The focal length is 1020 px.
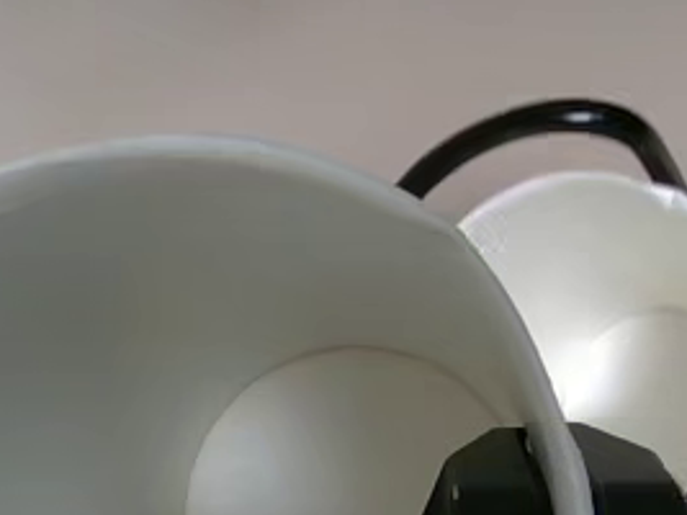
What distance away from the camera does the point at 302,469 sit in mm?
136

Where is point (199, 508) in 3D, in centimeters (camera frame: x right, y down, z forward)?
(-2.0, 3.5, 14.0)

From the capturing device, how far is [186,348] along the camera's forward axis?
0.127m

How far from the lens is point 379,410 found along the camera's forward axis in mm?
132

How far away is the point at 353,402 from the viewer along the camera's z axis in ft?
0.437

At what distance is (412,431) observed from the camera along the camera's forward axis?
13.0cm

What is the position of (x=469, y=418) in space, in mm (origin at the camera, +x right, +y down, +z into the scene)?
(16, 21, 128)

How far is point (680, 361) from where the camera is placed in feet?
0.836

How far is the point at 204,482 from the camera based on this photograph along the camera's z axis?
0.140 metres

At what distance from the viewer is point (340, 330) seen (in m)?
0.129

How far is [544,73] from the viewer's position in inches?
12.76
